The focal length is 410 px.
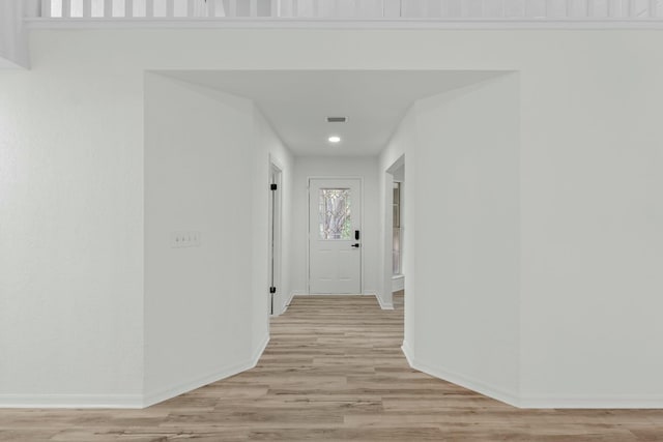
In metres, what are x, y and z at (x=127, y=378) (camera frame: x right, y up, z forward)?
(-1.38, -1.07, 2.80)

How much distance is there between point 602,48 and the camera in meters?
2.79

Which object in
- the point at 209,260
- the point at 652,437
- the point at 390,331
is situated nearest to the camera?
the point at 652,437

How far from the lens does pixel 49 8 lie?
2877mm

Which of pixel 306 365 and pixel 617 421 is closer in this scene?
pixel 617 421

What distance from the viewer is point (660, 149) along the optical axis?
279 cm

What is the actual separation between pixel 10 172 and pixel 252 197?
1666 millimetres

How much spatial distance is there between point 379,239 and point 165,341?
429 centimetres

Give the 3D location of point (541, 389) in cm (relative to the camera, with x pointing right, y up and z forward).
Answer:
(143, -115, 281)

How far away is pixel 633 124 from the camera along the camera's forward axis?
2787 millimetres

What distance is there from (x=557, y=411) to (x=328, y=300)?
3.94 m

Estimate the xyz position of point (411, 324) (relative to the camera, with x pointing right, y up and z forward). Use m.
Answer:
(0.71, -0.92, 3.66)

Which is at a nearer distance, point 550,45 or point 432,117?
point 550,45

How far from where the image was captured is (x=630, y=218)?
9.17 ft

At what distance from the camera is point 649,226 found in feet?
9.16

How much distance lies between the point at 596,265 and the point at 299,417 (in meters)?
2.22

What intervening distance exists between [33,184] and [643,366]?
14.1ft

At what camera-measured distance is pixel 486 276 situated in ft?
9.84

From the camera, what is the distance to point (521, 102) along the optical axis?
2.81 meters

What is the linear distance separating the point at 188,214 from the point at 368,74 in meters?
1.66

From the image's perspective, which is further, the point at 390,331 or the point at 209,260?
the point at 390,331

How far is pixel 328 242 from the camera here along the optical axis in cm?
682

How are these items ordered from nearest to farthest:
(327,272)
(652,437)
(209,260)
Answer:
(652,437), (209,260), (327,272)
